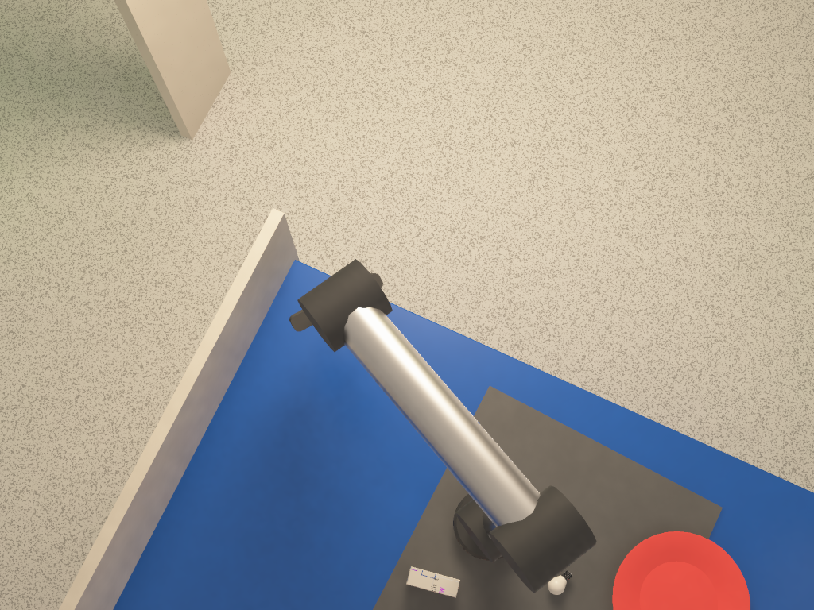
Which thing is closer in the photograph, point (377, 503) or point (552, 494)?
point (552, 494)

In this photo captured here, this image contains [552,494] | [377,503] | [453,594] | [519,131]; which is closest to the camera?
[552,494]

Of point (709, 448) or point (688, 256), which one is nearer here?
point (709, 448)

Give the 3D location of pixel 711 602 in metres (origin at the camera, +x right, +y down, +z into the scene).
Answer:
(0.492, 0.480, 1.595)

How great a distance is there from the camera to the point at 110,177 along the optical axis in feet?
8.138

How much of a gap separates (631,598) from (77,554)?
1287 mm

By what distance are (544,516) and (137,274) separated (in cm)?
152.3

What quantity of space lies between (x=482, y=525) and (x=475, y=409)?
320 millimetres

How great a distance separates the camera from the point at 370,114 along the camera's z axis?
8.302 ft

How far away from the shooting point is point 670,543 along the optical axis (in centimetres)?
160.9

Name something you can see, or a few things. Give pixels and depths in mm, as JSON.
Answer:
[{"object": "box", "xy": [433, 581], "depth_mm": 1530}]

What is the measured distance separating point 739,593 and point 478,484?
0.635m

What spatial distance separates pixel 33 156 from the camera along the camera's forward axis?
2494 millimetres

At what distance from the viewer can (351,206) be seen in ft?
8.085

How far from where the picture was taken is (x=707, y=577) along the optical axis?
63.19 inches

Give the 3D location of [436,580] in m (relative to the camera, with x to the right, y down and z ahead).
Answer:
(0.046, 0.426, 1.531)

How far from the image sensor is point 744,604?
5.188 feet

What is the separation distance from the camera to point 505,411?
167.8cm
